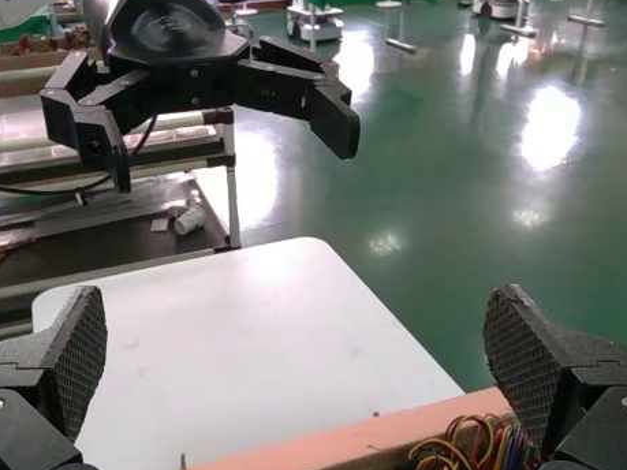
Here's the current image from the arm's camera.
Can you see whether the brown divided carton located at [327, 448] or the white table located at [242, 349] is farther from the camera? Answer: The white table lies farther out.
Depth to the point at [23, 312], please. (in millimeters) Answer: The camera is 1770 millimeters from the point at [23, 312].
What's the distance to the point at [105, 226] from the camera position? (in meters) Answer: About 2.014 meters from the camera.
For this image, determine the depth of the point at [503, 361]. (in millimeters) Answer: Close to 142 millimeters.
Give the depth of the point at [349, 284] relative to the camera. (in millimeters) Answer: Depth: 1051 millimeters.
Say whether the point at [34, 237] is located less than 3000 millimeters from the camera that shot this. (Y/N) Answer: Y.
